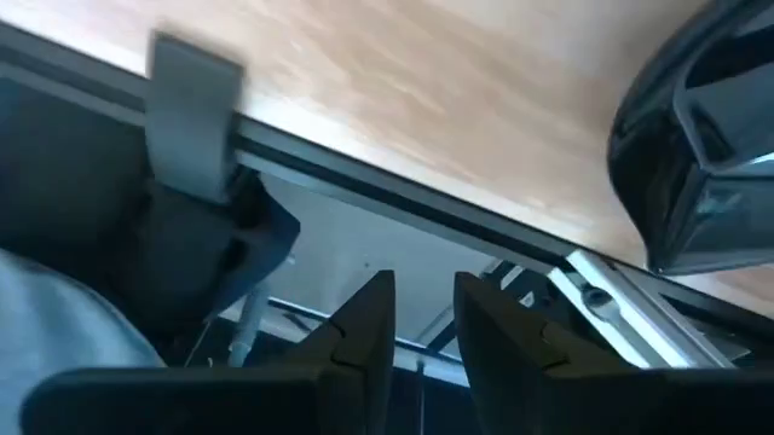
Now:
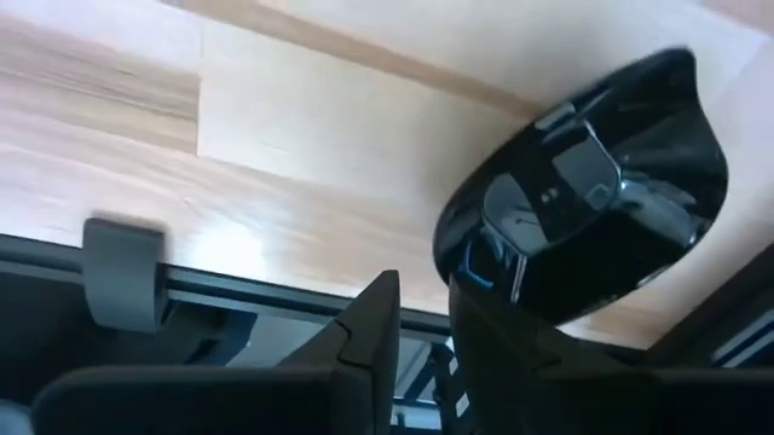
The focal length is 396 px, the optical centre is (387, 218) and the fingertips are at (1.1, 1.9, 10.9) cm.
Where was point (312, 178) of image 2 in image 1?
[455, 7]
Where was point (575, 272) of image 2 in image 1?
out of view
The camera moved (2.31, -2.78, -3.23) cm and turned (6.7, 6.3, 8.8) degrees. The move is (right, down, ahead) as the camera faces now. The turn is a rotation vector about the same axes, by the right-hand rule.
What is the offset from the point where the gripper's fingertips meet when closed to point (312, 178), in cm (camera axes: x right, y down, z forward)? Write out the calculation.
In image 1: (455, 7)
Lens distortion: small
Without the rotation = (455, 7) rotated by (-6.7, -6.3, -8.8) degrees = (381, 60)
Shift in y = 60 - 178 = -118 px
Pixels from centre = 60 - 218 = -158 px
Depth = (focal length · move down - pixels from centre · move ahead) / shift = (396 · (-2.78) - (-158) · (-3.23)) / (-118) = (-1100.88 - 510.34) / (-118) = -1611.22 / (-118) = 13.7 cm
Right of the camera = (x - centre x) · depth / focal length = (312 - 387) · 13.7 / 396 = -2.6 cm
Down from the camera = (y - centre y) · depth / focal length = (178 - 218) · 13.7 / 396 = -1.4 cm
Offset = (right, down, depth) - fingertips = (-2.6, -1.4, 13.7) - (1.1, 1.9, 10.9) = (-3.7, -3.3, 2.8) cm
Between the fingers? no
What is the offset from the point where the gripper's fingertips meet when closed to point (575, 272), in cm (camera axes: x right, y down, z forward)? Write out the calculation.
In image 1: out of view, so can't triangulate
Depth by eye ≈ 12.5 cm
Right of the camera = (x - centre x) · depth / focal length = (575 - 387) · 12.5 / 396 = 5.9 cm
Down from the camera = (y - centre y) · depth / focal length = (272 - 218) · 12.5 / 396 = 1.7 cm
Offset = (right, down, depth) - fingertips = (5.9, 1.7, 12.5) - (1.1, 1.9, 10.9) = (4.8, -0.2, 1.6) cm
Between the fingers? no
